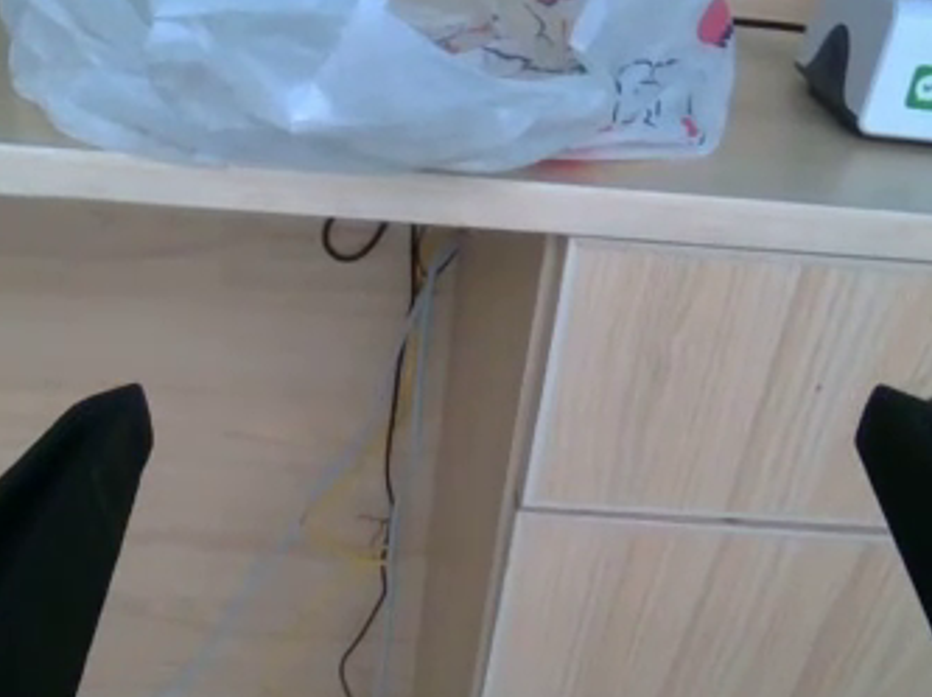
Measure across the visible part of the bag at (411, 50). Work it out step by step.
Real span ≈ 29.0 cm
Opposite edges: (12, 50), (729, 50)
Span in pixels = 729 - 12 = 717 px
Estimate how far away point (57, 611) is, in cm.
10.1
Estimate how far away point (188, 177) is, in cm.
32.0
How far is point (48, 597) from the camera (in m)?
0.099
